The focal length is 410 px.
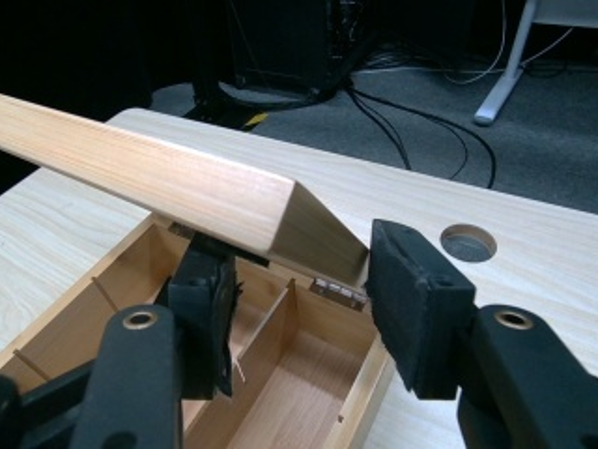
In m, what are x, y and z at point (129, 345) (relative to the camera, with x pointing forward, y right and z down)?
(0.059, -0.026, 0.018)

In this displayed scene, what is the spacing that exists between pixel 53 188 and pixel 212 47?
4.522ft

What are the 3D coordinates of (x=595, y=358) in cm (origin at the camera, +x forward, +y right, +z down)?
(31.3, 21.6, 9.8)

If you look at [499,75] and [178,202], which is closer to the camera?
[178,202]

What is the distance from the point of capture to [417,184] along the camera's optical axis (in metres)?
0.459

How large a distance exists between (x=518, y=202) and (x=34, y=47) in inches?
50.71

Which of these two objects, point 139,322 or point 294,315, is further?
point 294,315

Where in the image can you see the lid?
[154, 173]

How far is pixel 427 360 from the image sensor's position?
0.248 ft

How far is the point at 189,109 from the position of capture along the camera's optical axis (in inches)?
67.67

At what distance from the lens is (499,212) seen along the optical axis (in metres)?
0.422

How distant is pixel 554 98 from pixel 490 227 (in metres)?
1.531

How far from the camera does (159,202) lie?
7.4cm

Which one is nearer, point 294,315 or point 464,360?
point 464,360

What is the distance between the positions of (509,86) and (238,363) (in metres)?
1.734

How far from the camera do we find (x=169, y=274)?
0.375 m

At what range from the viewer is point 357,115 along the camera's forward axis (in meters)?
1.657

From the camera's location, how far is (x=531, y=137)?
1.466 metres
